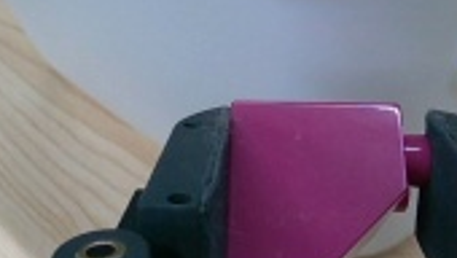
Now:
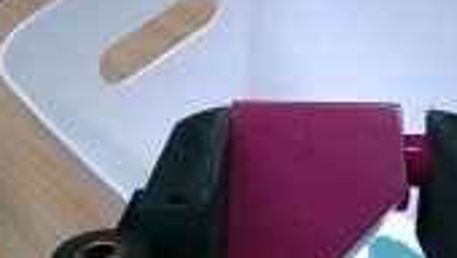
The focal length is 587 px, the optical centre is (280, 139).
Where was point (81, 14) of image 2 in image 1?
out of view
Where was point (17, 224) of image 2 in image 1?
out of view
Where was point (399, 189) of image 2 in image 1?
on the gripper
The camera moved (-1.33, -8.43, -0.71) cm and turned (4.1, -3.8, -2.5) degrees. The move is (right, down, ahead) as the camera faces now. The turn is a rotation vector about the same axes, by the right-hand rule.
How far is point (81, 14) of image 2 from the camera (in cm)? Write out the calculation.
Match in image 1: out of view, so can't triangulate
Depth by eye ~ 29.0 cm
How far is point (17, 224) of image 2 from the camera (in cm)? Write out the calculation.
Match in image 1: out of view, so can't triangulate
Depth by eye ~ 38.6 cm
